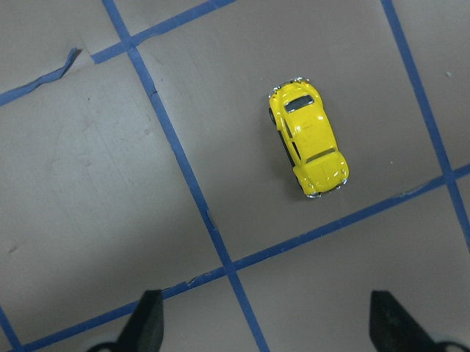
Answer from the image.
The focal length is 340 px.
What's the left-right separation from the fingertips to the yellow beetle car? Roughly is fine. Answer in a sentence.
The horizontal offset in the image from the tool tip to the yellow beetle car is 4 cm right.
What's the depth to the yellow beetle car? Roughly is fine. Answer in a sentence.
The camera sees the yellow beetle car at a depth of 30 cm.
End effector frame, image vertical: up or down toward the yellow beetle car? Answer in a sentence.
Per the wrist feed, pointing the jaws at the yellow beetle car needs a move up.
